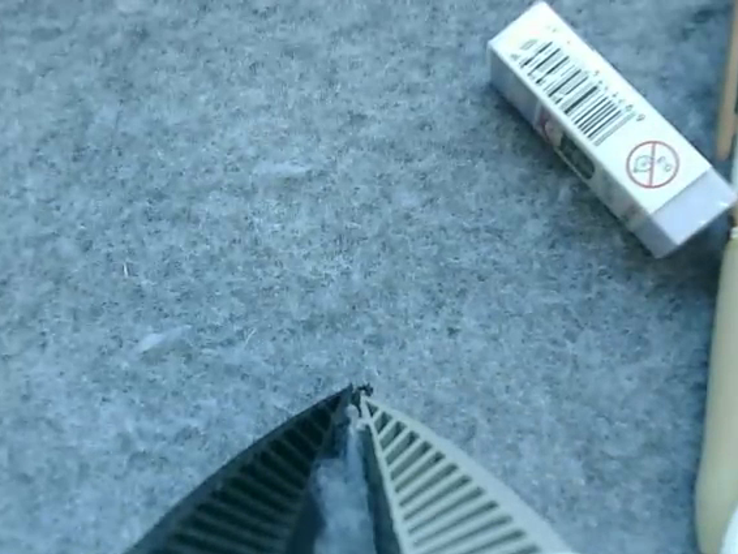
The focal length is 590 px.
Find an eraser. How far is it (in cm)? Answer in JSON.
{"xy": [601, 124], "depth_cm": 12.1}
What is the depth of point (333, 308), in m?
0.140
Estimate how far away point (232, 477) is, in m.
0.101
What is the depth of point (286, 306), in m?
0.142
